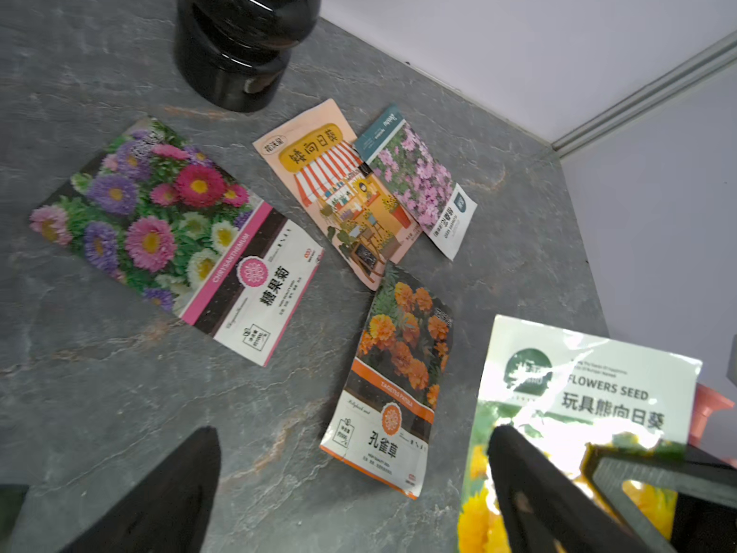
Which horizontal direction in the frame leads the mixed-pink packet seen at <166, 222> to the orange packet seen at <401, 369>?
right

Up or down: where is the orange packet seen at <401, 369> in the image relative to the mixed-pink packet seen at <166, 222>?
down

Based on the image, is the mixed-pink packet seen at <166, 222> more than 0.05 meters across? Write 1 for yes and 0 for no.
1

